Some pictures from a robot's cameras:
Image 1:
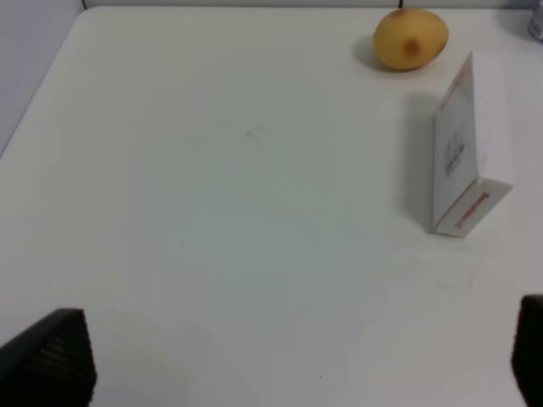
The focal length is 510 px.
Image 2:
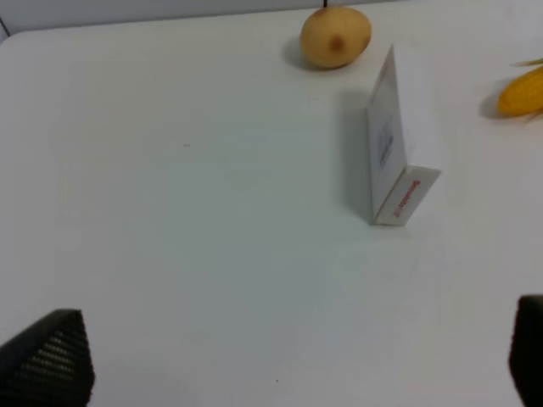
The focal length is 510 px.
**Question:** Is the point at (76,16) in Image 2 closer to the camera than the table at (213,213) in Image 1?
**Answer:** no

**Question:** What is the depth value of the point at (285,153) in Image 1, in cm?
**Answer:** 43.7

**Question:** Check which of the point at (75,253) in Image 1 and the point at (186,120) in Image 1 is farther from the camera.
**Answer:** point at (186,120) in Image 1

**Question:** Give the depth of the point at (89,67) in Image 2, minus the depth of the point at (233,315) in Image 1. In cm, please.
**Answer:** 18.5

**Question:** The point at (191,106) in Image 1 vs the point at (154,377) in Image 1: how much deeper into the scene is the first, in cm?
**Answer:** 15.9

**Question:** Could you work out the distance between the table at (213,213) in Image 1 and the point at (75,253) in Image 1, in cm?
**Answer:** 10.3

